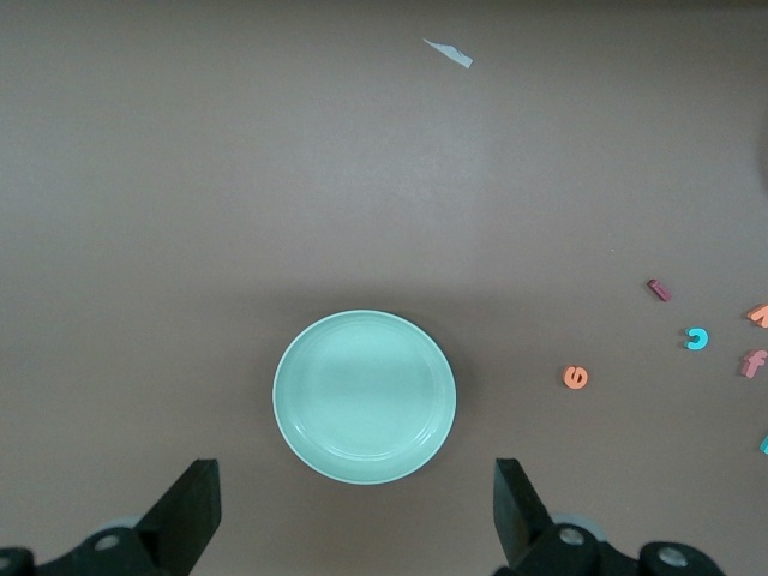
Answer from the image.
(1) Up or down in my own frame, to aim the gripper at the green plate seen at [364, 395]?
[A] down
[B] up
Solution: A
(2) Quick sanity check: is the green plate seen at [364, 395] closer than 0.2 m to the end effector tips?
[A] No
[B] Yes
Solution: A
